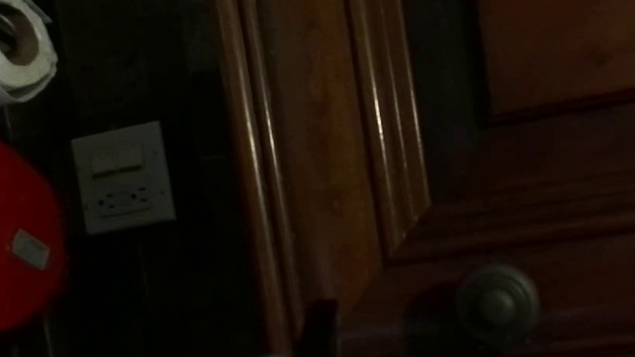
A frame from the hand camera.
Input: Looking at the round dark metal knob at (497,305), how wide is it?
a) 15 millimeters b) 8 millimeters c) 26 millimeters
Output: c
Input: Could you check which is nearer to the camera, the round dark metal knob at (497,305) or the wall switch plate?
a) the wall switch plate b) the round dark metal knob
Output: b
